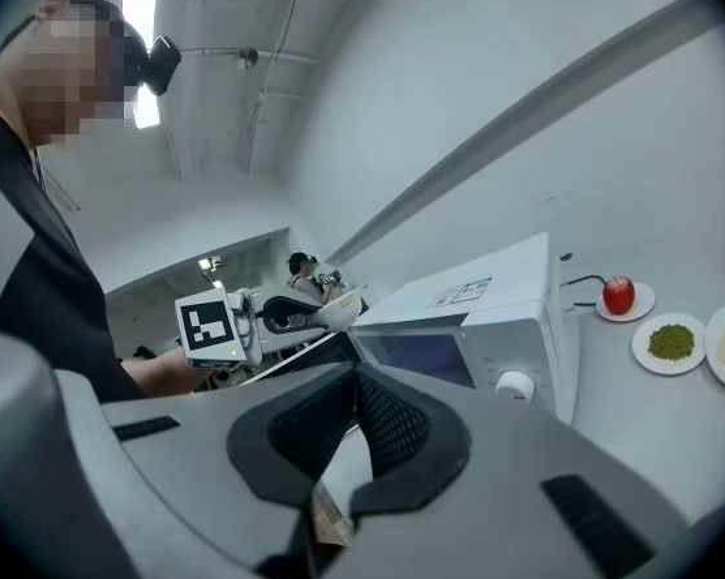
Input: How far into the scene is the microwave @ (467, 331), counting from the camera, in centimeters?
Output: about 19.5 cm
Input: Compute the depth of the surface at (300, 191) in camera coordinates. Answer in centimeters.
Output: about 224.8 cm
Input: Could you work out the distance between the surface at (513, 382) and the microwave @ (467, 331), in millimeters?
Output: about 70 mm
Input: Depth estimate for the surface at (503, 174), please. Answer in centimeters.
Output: about 87.6 cm
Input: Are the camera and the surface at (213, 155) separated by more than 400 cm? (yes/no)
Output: no
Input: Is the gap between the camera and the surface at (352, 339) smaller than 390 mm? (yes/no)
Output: no
